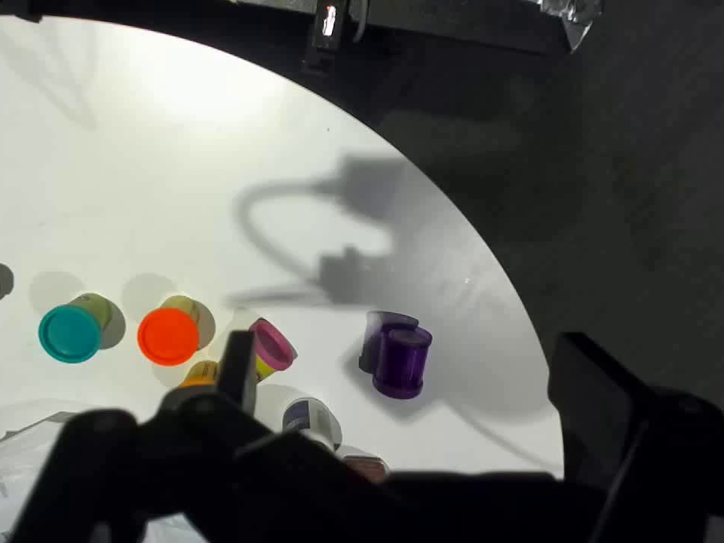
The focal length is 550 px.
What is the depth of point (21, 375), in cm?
53.1
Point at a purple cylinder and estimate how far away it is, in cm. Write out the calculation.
Position in the image: (397, 378)
Endpoints: (394, 398), (408, 330)
Apparent size = sqrt((408 - 394)^2 + (398 - 330)^2) = 69 px
True size: about 6.2 cm
Distance = focal length * true size / apparent size = 550 * 6.2 / 69 = 49.4 cm
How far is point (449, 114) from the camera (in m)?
1.192
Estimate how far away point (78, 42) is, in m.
0.445
